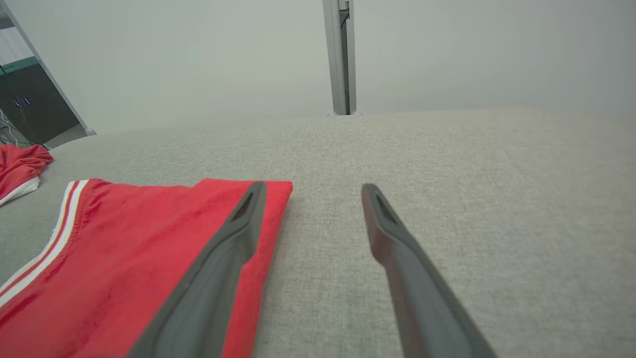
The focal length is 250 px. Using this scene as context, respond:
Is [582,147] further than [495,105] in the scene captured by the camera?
No

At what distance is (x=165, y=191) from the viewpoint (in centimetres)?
22.0

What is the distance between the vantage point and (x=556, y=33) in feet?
1.583

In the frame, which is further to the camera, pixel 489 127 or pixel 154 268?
pixel 489 127

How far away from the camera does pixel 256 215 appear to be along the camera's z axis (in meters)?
0.090

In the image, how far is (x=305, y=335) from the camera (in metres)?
0.139

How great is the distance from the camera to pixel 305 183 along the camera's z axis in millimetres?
246

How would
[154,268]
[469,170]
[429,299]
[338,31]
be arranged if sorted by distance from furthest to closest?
1. [338,31]
2. [469,170]
3. [154,268]
4. [429,299]

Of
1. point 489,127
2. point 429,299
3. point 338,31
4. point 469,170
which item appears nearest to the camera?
point 429,299

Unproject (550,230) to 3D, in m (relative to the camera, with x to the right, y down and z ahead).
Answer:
(0.169, 0.040, 0.169)

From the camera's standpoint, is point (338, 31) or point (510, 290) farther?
point (338, 31)

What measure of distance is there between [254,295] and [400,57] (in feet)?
2.020

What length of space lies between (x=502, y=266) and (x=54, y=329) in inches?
11.34

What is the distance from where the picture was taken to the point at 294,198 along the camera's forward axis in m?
0.230

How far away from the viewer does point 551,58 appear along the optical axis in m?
0.511

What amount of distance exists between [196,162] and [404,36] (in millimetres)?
530

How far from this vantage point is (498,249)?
16.3 centimetres

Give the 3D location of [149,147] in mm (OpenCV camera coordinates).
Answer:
(-265, -45, 381)

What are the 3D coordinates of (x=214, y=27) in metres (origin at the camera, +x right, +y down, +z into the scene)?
(-0.264, -0.386, 0.620)

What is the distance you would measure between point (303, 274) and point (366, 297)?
4.4 cm

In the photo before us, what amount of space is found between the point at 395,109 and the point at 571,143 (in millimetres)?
440

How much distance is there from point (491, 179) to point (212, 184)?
252 millimetres

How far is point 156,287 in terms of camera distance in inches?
6.20
